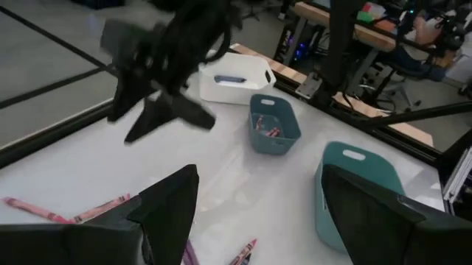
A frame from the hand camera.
In the plane at right angles to the fingers, the tool must move to align with the pink crayon at pixel (12, 202) by 33.0 centimetres to the left and 14.9 centimetres down.
The remaining forward travel before the fingers are even with the pink crayon at pixel (12, 202) is 18.4 centimetres.
